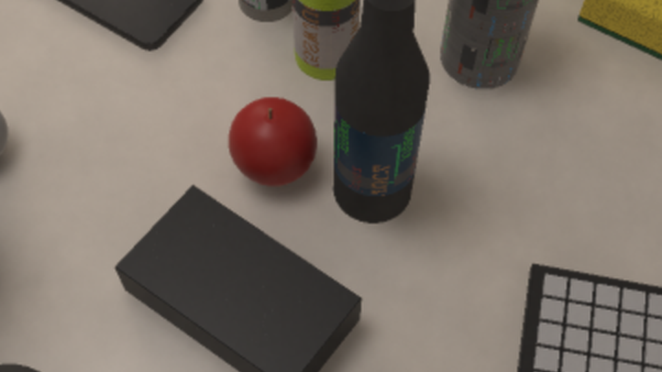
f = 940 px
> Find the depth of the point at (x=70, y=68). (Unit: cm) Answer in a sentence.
Relative to the camera, the point at (x=70, y=68) sits at a depth of 77 centimetres.
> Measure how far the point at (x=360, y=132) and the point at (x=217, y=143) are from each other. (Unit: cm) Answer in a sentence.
The point at (x=360, y=132) and the point at (x=217, y=143) are 17 centimetres apart.
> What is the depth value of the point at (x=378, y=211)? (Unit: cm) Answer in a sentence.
The depth of the point at (x=378, y=211) is 69 centimetres.
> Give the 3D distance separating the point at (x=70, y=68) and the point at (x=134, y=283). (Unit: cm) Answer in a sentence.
The Euclidean distance from the point at (x=70, y=68) to the point at (x=134, y=283) measures 22 centimetres.
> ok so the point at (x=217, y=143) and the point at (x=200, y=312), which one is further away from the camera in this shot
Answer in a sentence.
Of the point at (x=217, y=143) and the point at (x=200, y=312), the one sitting further away is the point at (x=217, y=143).
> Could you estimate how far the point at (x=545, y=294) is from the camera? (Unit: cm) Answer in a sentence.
From where the picture was taken, the point at (x=545, y=294) is about 65 centimetres away.
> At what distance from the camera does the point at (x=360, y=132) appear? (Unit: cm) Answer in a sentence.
As far as I can tell, the point at (x=360, y=132) is 61 centimetres from the camera.
